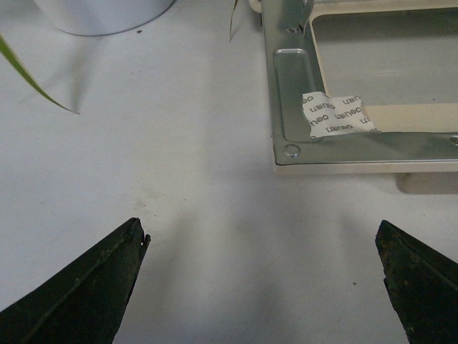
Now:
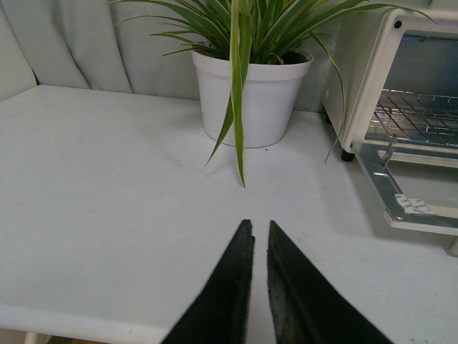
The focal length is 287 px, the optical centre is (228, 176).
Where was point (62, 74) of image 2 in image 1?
out of view
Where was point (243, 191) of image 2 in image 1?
[73, 121]
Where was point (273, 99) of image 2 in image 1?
out of view
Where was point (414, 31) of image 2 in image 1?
out of view
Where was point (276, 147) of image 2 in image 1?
[157, 25]
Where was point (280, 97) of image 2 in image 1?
out of view
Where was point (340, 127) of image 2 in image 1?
out of view
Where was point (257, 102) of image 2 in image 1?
out of view
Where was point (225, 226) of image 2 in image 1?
[19, 198]
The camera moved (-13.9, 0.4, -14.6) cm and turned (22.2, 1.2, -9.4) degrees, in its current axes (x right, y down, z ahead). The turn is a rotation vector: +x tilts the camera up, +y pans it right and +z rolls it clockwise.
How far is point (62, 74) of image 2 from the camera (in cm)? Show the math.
Same point in image 1: out of view, so can't triangulate
Estimated depth ≈ 60.8 cm
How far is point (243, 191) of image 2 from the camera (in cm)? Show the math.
Same point in image 1: (73, 121)
Lens distortion: small
Without the rotation = (73, 121) rotated by (-22.2, -1.2, 9.4) degrees = (69, 208)
Disparity in x = 69 - 243 = -174 px
Pixels from centre = 69 - 228 = -159 px
Depth = (focal length · move right - pixels from centre · move ahead) / disparity = (287 · (-13.9) - (-159) · (-14.6)) / (-174) = (-3989.3 - 2321.4) / (-174) = -6310.7 / (-174) = 36.3 cm
